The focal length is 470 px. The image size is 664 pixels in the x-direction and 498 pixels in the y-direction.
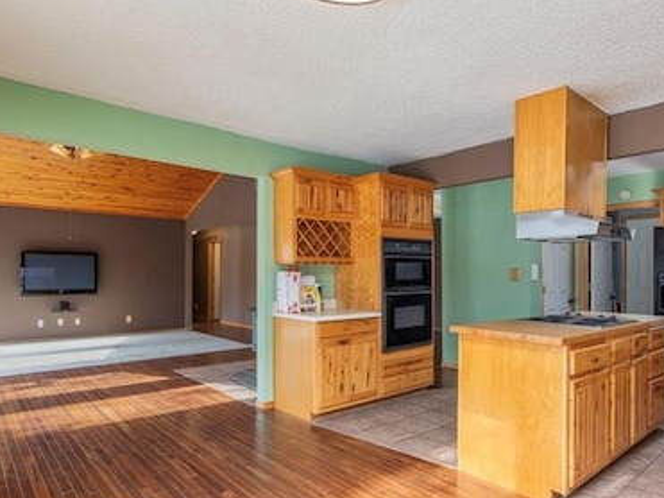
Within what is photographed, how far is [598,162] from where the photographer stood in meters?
3.58

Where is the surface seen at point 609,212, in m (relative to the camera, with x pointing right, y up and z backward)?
(3.40, 0.44, -6.14)

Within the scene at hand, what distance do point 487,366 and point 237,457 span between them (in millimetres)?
1753

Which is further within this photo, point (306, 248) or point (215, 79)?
point (306, 248)

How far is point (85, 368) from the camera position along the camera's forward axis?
5915mm

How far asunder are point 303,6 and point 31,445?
342 centimetres

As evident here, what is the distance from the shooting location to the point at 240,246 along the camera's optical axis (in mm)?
9983

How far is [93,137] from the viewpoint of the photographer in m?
3.36

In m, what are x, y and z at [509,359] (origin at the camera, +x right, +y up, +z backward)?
(1.05, -0.66, -2.90)

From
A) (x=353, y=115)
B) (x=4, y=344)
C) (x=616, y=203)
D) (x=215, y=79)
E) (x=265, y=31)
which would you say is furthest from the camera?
(x=4, y=344)

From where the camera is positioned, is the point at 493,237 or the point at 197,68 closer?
the point at 197,68

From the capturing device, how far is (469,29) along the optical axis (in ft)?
8.07

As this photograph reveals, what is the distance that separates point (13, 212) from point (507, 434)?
843 centimetres

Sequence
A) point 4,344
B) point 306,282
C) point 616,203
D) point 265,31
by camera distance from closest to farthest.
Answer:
point 265,31, point 306,282, point 616,203, point 4,344

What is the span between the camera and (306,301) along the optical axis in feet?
14.8

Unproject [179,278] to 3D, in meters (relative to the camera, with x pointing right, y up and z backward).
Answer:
(-3.25, -0.64, -9.84)

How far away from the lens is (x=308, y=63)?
9.30ft

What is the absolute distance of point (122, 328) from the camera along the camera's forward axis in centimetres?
899

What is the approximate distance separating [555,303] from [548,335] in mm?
3316

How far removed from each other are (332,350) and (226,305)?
22.8ft

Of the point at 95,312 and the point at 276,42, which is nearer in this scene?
the point at 276,42

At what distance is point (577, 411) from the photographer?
2.67 meters

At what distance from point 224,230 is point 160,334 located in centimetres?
268
